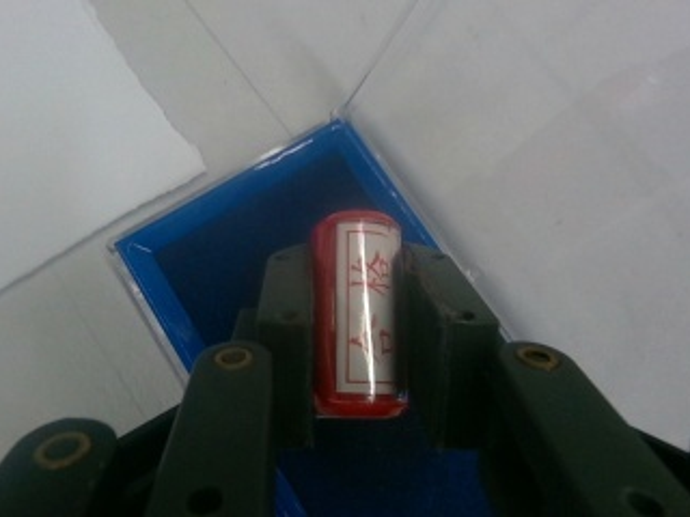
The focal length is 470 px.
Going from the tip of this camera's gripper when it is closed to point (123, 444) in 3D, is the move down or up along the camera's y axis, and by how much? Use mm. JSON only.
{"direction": "down", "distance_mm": 19}

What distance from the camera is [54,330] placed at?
0.456ft

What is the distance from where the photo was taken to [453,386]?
0.076m

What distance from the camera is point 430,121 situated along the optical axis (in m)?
0.177

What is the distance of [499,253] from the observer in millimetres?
167

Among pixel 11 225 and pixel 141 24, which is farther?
pixel 141 24

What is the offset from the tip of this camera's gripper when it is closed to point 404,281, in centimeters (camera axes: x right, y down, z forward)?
(1.1, -0.2, -1.7)

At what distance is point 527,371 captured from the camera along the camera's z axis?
2.74 inches

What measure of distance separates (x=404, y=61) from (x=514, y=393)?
150 mm

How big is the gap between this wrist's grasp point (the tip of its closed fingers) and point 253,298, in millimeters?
36

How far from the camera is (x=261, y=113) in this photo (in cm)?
16.8

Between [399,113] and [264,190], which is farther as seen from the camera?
[399,113]

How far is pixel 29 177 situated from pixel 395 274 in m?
0.131

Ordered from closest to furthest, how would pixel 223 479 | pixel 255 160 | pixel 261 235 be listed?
pixel 223 479 < pixel 261 235 < pixel 255 160

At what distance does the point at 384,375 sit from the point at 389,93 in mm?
123

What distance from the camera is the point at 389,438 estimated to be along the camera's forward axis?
5.19 inches

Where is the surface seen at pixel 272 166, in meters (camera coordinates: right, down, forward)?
(-0.023, -0.029, 0.145)

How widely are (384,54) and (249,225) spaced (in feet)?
0.301

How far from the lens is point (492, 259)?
16.6cm

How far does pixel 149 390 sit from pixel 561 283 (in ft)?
0.462

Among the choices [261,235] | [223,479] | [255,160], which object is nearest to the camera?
[223,479]

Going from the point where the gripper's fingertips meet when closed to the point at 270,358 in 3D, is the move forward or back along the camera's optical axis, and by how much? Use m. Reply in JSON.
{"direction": "back", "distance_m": 0.042}

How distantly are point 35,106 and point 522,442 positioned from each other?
0.587 feet

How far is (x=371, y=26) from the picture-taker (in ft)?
0.607

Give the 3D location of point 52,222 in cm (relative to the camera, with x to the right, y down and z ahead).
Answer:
(-9.5, -1.2, 14.6)

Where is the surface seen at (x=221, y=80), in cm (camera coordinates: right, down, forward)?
(-4.6, -6.6, 16.9)

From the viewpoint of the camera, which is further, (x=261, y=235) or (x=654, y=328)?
(x=654, y=328)
